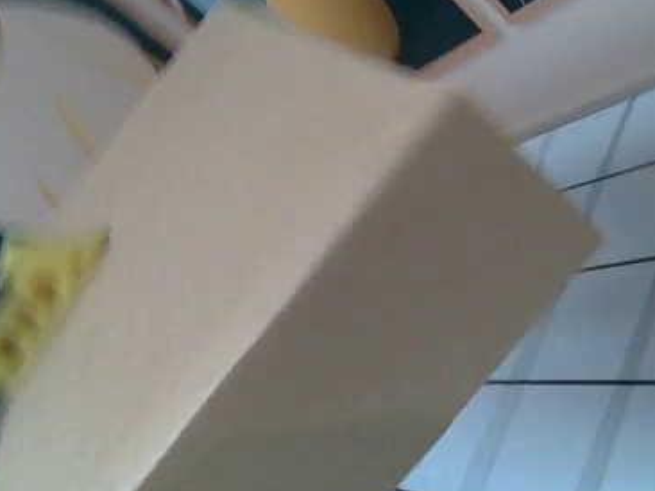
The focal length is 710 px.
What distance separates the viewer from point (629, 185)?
55.6 cm

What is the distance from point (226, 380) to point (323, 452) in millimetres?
26

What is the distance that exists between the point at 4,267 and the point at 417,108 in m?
0.198

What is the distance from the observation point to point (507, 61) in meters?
0.736

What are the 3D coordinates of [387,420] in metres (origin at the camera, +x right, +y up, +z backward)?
(0.012, -0.035, -0.140)

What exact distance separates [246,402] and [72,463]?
0.061 meters

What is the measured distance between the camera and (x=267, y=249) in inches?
5.68

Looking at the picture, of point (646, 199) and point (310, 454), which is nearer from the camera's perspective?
point (310, 454)

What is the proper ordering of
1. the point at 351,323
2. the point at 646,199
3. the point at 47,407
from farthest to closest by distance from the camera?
the point at 646,199 > the point at 47,407 > the point at 351,323

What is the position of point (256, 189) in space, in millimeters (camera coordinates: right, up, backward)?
(-16, 13, -169)

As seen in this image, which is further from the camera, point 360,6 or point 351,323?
point 360,6

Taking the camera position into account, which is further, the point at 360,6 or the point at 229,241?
the point at 360,6

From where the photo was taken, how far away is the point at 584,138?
0.659 m

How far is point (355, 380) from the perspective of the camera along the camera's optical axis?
135 millimetres

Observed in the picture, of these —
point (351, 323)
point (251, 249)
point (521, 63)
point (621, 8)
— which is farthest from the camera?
point (521, 63)

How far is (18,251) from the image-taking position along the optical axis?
10.63 inches

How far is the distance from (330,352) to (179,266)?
0.067m

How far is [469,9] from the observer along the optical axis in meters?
0.708

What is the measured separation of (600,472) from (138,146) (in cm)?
31.4

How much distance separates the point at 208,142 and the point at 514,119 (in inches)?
24.96

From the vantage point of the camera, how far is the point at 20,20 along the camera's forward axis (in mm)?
770

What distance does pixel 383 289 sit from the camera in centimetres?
13.0

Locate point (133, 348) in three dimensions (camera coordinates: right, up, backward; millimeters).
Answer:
(-48, -26, -177)
